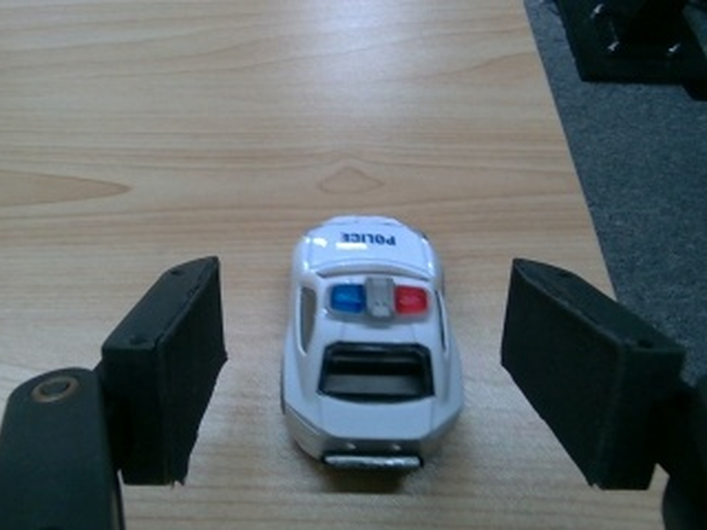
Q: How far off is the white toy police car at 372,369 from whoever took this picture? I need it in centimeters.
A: 10.1 centimeters
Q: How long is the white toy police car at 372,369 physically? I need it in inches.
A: 2.5 inches
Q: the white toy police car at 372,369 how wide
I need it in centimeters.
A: 3.7 centimeters
